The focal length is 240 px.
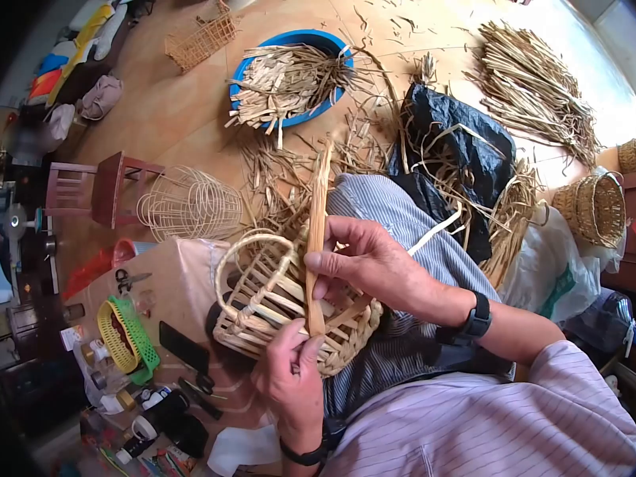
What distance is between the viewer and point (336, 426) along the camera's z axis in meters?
0.276

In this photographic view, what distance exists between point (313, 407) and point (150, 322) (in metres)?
0.514

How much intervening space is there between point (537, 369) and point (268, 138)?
0.986 metres

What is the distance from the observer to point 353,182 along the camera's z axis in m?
0.376

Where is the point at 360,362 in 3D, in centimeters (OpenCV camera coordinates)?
(6.5, 19.9, 35.2)

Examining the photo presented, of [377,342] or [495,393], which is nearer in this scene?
[495,393]

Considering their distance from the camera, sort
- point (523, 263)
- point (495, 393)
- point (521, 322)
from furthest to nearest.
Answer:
point (523, 263), point (521, 322), point (495, 393)

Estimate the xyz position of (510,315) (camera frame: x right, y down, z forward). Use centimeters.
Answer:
(22.5, 9.1, 21.1)

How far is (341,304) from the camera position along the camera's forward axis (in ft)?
0.971

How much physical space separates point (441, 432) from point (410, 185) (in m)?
0.684

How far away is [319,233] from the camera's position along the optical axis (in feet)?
0.827

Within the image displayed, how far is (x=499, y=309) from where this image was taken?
8.42 inches

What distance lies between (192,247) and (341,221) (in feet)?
1.350

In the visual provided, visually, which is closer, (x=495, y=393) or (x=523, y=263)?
(x=495, y=393)

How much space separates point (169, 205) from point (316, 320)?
2.574 ft

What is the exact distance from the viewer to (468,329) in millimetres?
210

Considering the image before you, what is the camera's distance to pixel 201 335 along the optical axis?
1.534 feet

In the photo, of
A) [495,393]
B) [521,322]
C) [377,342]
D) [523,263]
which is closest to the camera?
[495,393]

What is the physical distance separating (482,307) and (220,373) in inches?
21.05

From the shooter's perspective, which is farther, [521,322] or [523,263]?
[523,263]

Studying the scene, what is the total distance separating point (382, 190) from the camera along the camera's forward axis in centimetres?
36.5

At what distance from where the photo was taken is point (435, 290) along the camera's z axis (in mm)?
215

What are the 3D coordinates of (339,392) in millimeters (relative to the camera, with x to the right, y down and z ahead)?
(33, 264, 356)
